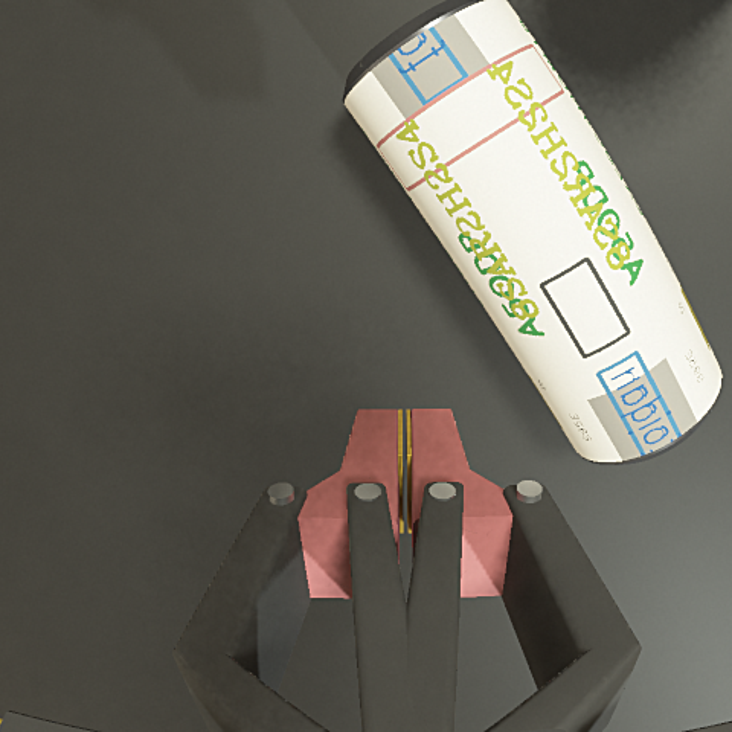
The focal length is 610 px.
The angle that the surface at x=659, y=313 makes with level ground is 34 deg.
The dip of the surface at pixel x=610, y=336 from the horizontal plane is 0 deg.
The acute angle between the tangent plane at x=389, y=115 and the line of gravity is 51 deg.
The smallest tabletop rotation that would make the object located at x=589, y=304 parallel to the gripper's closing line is 56 deg.
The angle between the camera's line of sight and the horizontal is 67 deg.
